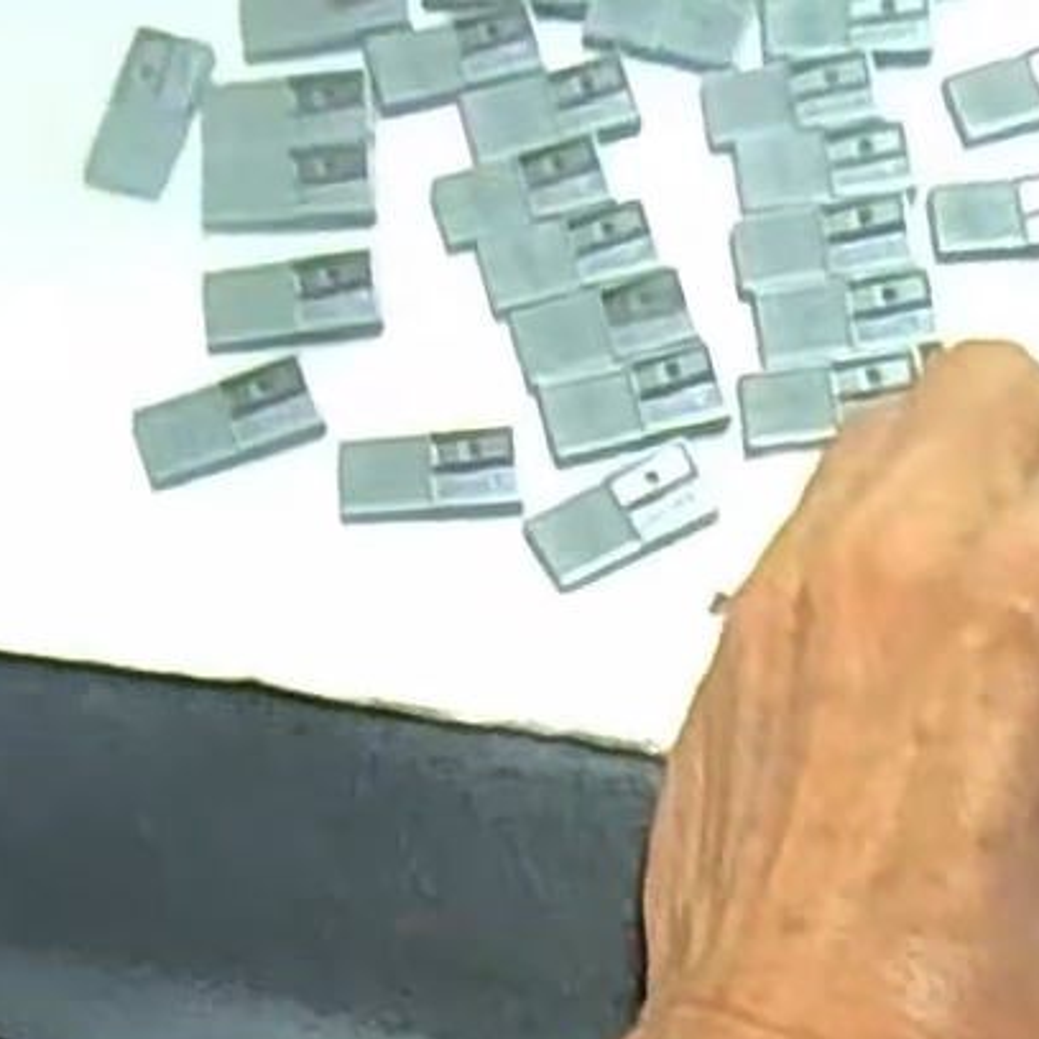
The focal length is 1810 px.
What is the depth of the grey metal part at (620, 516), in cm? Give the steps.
Opposite edges: (537, 560), (703, 475)
Actual size ≈ 2.8 cm
Size in the image = √((703 − 537)² + (560 − 475)²) = 186 px
Distance = focal length × actual size ÷ size in the image = 1810 × 2.8 ÷ 186 = 27.2 cm
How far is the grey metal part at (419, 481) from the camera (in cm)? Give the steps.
Opposite edges: (338, 482), (516, 470)
Actual size ≈ 2.7 cm
Size in the image = √((516 − 338)² + (482 − 470)²) = 178 px
Distance = focal length × actual size ÷ size in the image = 1810 × 2.7 ÷ 178 = 27.5 cm
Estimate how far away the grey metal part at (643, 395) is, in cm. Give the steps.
Opposite edges: (544, 430), (717, 382)
Actual size ≈ 2.7 cm
Size in the image = √((717 − 544)² + (430 − 382)²) = 180 px
Distance = focal length × actual size ÷ size in the image = 1810 × 2.7 ÷ 180 = 27.1 cm
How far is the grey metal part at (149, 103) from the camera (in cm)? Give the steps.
Opposite edges: (182, 36), (119, 195)
Actual size ≈ 2.7 cm
Size in the image = √((182 − 119)² + (195 − 36)²) = 171 px
Distance = focal length × actual size ÷ size in the image = 1810 × 2.7 ÷ 171 = 28.6 cm
